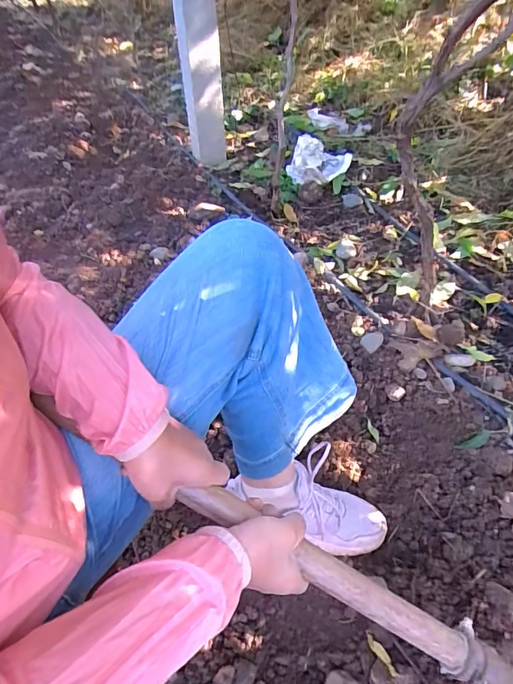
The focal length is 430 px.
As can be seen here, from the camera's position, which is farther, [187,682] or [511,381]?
[511,381]

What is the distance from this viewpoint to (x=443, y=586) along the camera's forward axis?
0.609m

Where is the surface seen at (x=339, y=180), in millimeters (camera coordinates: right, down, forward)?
(276, -535, 1432)

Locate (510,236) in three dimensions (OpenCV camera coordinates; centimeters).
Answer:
(71.4, -29.7, 121.7)

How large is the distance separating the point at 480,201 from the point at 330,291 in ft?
2.083

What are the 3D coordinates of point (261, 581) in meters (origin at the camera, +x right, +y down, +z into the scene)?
(0.004, 0.220, 0.398)

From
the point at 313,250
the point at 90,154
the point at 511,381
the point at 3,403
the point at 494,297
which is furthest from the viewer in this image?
the point at 90,154

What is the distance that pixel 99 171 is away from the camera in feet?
4.934

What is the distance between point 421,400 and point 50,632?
2.420 feet

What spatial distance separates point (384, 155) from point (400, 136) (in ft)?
2.699

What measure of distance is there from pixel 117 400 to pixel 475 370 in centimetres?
81.2

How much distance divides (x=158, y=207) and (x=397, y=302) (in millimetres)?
767

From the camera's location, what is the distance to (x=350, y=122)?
1.646 metres

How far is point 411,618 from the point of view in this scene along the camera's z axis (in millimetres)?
436

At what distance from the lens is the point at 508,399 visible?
2.883 feet

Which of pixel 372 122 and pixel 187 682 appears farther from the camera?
pixel 372 122

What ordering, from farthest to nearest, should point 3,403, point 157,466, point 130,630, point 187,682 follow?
point 187,682 → point 157,466 → point 130,630 → point 3,403

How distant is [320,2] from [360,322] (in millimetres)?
1663

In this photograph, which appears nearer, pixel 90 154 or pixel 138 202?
pixel 138 202

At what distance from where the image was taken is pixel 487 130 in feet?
4.544

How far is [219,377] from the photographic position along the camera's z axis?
46.9 centimetres

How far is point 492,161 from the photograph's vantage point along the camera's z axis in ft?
4.601

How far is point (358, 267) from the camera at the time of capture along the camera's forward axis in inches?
45.62
